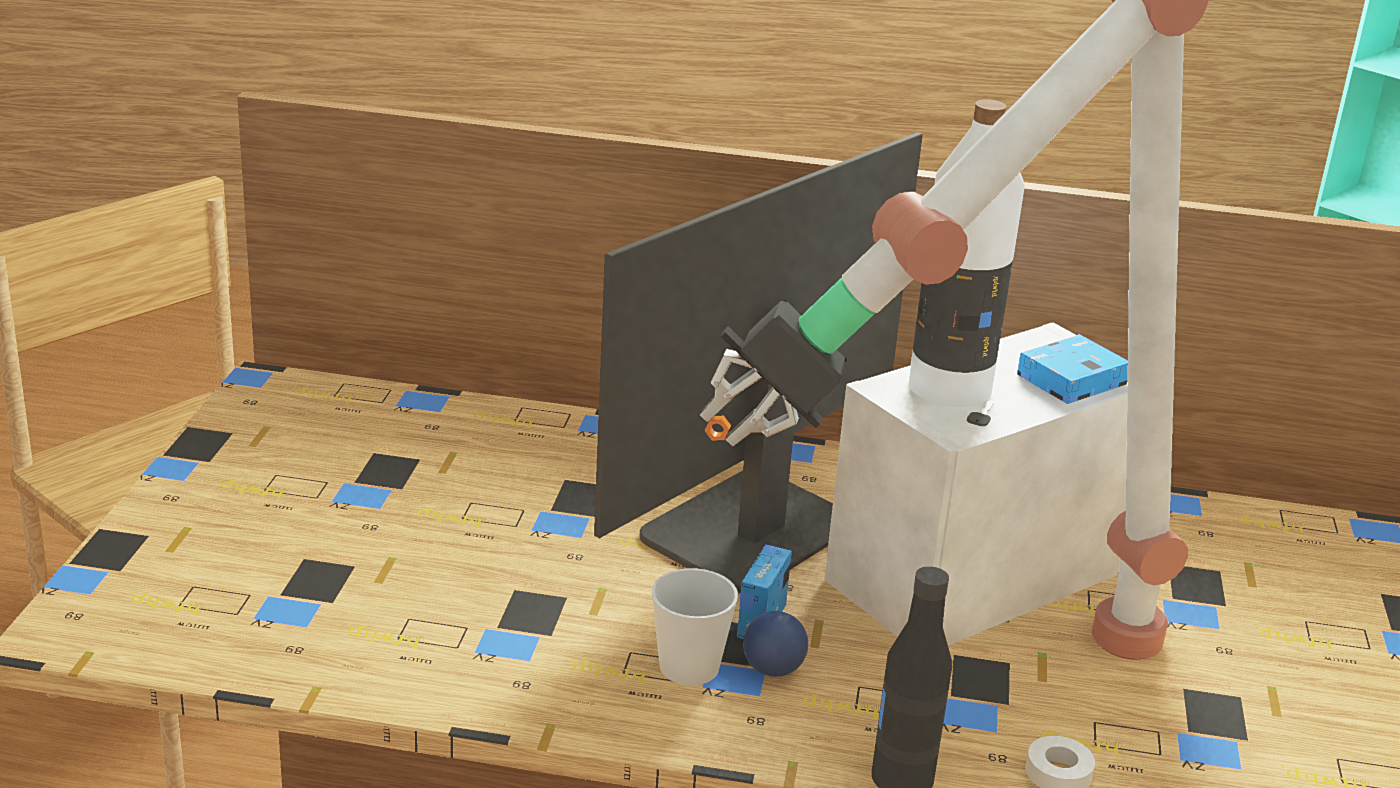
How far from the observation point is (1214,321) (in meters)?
2.18

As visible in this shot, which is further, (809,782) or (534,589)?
(534,589)

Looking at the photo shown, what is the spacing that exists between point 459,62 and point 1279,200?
2.12 m

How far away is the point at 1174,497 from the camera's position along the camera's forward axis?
2195mm

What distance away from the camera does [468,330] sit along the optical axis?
92.98 inches

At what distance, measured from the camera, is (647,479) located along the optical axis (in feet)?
6.13

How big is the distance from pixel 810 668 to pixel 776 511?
0.25m

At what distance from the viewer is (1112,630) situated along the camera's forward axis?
6.184 feet

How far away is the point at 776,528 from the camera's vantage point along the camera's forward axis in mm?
2054

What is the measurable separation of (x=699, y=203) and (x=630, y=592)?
0.54m

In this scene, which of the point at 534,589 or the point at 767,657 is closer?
the point at 767,657

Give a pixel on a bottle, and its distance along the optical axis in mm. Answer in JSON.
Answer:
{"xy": [969, 295], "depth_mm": 1785}

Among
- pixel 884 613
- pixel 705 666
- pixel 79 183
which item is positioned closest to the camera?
pixel 705 666

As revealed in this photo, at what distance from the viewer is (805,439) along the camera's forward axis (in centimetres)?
226.6

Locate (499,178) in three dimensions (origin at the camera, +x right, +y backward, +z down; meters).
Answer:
(-0.252, -2.253, -0.271)

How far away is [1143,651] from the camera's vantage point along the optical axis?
6.186 ft

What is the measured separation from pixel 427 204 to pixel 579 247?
202 mm

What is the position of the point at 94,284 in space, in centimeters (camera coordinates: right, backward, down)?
(-95.9, -283.6, -17.3)
